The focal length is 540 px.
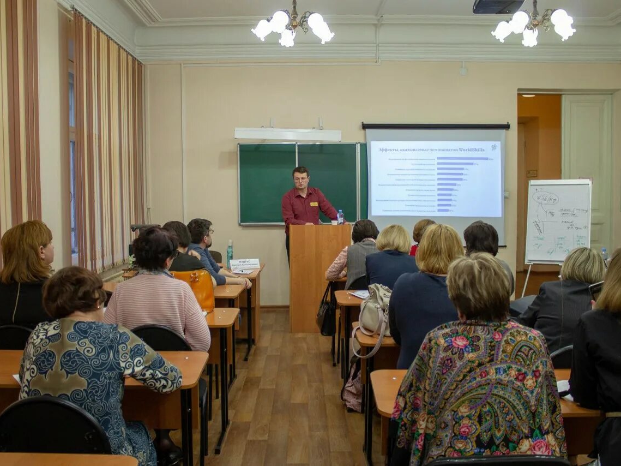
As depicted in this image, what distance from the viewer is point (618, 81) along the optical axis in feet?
22.8

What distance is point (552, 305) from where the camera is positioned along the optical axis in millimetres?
2528

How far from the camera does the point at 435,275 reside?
8.14 ft

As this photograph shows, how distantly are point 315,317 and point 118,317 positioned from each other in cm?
317

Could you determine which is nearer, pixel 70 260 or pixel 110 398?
pixel 110 398

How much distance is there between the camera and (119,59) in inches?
229

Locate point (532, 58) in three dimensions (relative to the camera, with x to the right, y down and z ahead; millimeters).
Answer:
(2793, -2195, 6857)

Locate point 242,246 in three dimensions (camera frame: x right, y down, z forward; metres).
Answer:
(-0.87, 0.18, 6.90)

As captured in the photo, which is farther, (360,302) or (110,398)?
(360,302)

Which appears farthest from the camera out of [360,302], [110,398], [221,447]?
[360,302]

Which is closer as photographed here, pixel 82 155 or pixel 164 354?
pixel 164 354

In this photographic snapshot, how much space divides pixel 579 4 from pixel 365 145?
2813 millimetres

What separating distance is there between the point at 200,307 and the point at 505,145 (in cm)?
520

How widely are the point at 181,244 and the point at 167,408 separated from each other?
1690mm

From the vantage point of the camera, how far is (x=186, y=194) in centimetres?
687

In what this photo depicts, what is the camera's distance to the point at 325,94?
22.4 feet

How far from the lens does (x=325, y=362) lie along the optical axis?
4635 millimetres

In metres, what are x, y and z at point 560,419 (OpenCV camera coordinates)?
(0.76, 0.56, 1.65)

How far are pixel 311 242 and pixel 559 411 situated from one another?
3.97 m

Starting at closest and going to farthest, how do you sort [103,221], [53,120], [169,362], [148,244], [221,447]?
[169,362], [148,244], [221,447], [53,120], [103,221]

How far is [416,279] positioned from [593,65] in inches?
232

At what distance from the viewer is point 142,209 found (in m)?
6.68

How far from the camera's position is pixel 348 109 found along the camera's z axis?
6825mm
